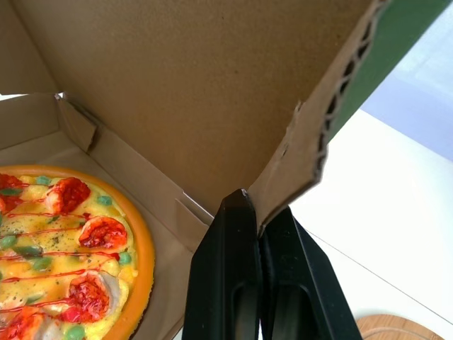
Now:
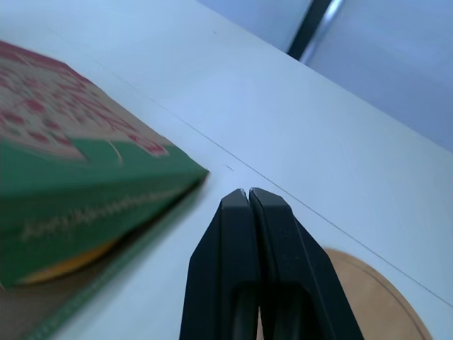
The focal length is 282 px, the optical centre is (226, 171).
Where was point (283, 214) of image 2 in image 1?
on the gripper
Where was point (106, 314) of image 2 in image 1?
out of view
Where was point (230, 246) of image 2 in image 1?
on the gripper
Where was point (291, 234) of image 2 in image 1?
on the gripper
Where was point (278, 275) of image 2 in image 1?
on the gripper
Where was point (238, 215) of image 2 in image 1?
on the gripper
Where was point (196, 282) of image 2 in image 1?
on the gripper
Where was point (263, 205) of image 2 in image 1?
on the gripper
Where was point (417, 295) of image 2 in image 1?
out of view
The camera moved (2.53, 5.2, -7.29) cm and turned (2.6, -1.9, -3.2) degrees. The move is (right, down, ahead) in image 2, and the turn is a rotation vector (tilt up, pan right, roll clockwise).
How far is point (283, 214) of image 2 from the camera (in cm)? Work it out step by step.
Match in image 1: it moves with the camera, so can't triangulate
Depth ≈ 7.3 cm
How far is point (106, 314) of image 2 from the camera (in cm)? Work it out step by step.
Match in image 1: out of view, so can't triangulate
Depth ≈ 20.9 cm
